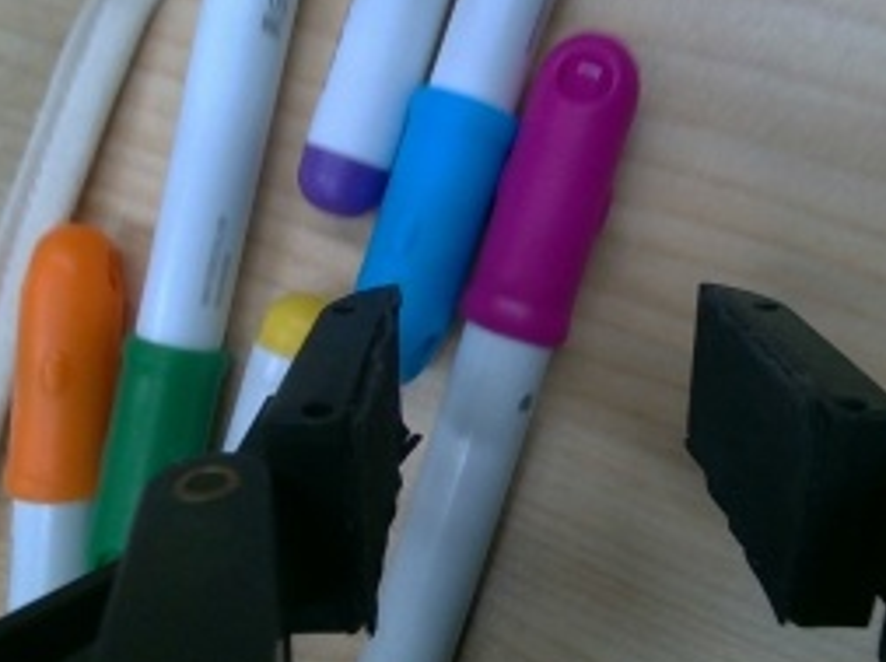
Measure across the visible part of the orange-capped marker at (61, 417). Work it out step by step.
Actual size ~ 1.6 cm
Endpoints: (13, 413), (107, 422)
Size in pixels = sqrt((107 - 13)**2 + (422 - 413)**2) = 94 px
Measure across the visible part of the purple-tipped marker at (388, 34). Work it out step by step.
Actual size ~ 1.4 cm
Endpoints: (348, 21), (431, 49)
Size in pixels = sqrt((431 - 348)**2 + (49 - 21)**2) = 88 px
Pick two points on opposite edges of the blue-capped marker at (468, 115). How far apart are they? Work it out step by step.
Actual size ~ 1.6 cm
Endpoints: (415, 97), (515, 131)
Size in pixels = sqrt((515 - 415)**2 + (131 - 97)**2) = 106 px
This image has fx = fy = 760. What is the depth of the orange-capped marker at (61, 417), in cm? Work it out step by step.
Distance from the camera = focal length * actual size / size in pixels = 760 * 1.6 / 94 = 12.9 cm
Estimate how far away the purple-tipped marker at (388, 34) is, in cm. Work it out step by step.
Distance from the camera = focal length * actual size / size in pixels = 760 * 1.4 / 88 = 12.1 cm
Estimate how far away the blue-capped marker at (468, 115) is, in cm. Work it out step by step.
Distance from the camera = focal length * actual size / size in pixels = 760 * 1.6 / 106 = 11.5 cm
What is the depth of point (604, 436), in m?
0.13
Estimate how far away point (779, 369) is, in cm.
7.5
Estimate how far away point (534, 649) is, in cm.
13.2
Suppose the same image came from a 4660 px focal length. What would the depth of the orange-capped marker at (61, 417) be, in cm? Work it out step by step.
Distance from the camera = focal length * actual size / size in pixels = 4660 * 1.6 / 94 = 79.3 cm
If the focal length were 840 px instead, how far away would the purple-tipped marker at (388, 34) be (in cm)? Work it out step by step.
Distance from the camera = focal length * actual size / size in pixels = 840 * 1.4 / 88 = 13.4 cm
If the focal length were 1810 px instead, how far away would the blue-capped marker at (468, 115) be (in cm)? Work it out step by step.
Distance from the camera = focal length * actual size / size in pixels = 1810 * 1.6 / 106 = 27.3 cm
